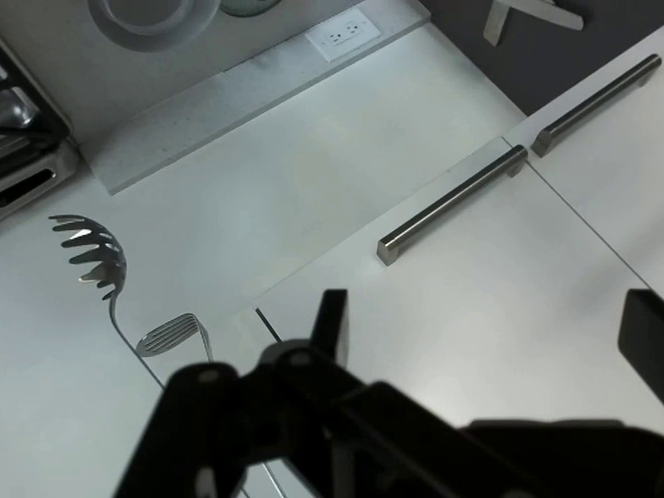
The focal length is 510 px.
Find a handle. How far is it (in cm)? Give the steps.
Location: (508, 163)
Opposite edges: (378, 257), (526, 150)
Span in pixels = √((526 − 378)² + (257 − 150)²) = 183 px
True span ≈ 20.3 cm
Depth = focal length × true span ÷ span in pixels = 510 × 20.3 ÷ 183 = 56.6 cm
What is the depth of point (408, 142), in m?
0.99
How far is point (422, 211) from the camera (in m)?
0.52
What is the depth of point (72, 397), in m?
0.74
